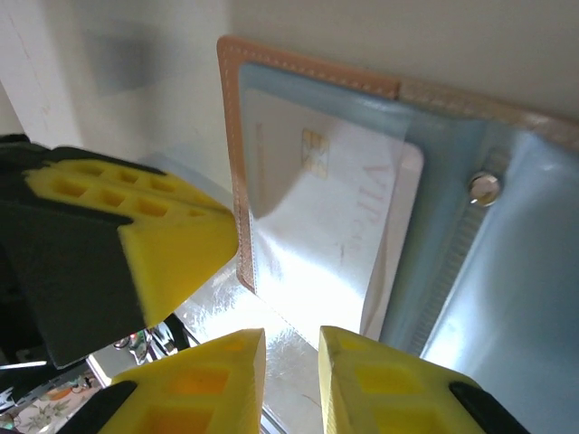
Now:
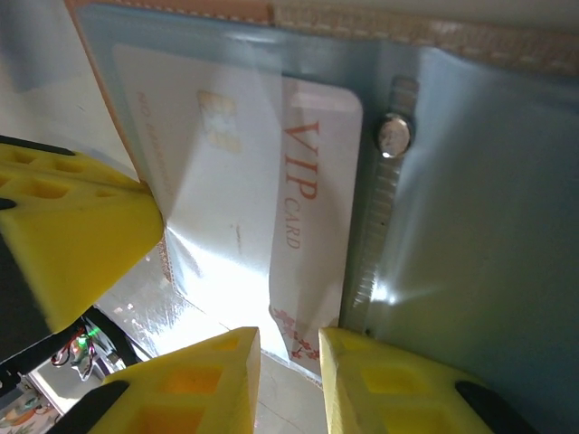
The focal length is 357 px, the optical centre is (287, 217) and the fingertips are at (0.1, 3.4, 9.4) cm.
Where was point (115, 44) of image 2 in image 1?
[249, 88]
